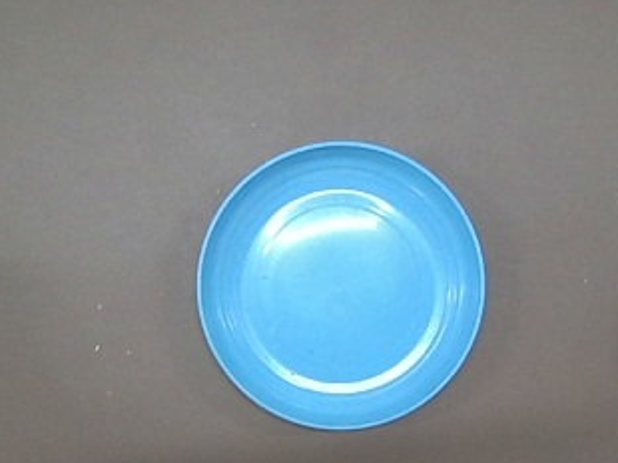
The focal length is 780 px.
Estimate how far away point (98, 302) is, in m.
0.56
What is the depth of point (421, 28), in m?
0.54
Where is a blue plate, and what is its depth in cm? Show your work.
Position in the image: (341, 272)
Endpoints: (340, 142), (340, 428)
Apparent span = 428 - 142 = 286 px
True span ≈ 19.8 cm
Distance = focal length × true span / apparent span = 780 × 19.8 / 286 = 54.0 cm
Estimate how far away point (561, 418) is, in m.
0.56
